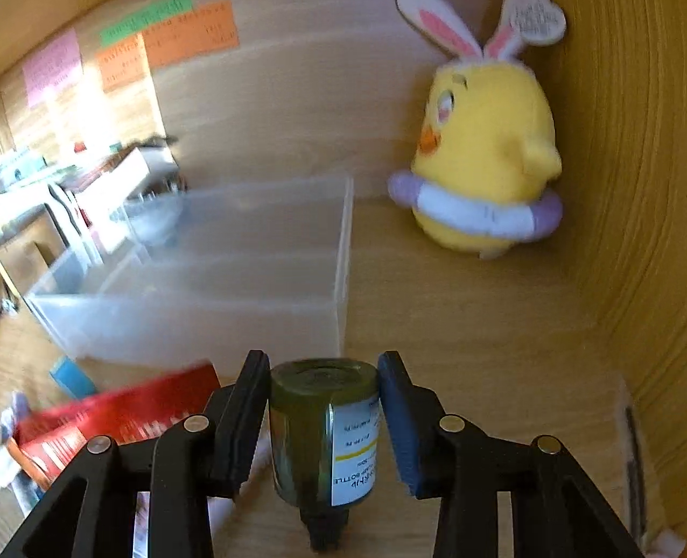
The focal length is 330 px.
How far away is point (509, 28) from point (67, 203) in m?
0.51

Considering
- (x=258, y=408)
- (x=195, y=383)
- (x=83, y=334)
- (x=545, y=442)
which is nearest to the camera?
(x=545, y=442)

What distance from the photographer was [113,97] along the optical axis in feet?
1.06

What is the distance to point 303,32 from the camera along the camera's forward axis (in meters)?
0.29

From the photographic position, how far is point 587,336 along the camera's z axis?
0.681 ft

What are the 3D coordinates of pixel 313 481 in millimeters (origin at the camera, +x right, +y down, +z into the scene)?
(-8, 62, 89)

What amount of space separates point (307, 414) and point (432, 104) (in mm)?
272

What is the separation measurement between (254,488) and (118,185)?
36.4cm

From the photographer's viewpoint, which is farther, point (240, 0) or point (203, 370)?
point (240, 0)

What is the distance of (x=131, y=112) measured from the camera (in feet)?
1.11

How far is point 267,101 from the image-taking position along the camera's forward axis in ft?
1.12

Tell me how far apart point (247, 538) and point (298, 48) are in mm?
425

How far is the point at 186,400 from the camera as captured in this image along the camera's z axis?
15.7 centimetres

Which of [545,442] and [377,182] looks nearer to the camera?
[545,442]

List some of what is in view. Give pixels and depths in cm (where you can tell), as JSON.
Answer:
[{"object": "clear plastic bin", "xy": [197, 309]}, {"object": "small dark green bottle", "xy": [321, 432], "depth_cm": 8.8}, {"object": "red packet", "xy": [122, 417], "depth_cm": 13.4}]

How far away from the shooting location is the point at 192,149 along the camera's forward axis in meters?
0.38

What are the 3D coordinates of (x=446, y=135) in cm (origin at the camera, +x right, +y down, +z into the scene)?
(8.3, -11.3, 23.8)

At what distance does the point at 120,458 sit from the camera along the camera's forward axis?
0.06m
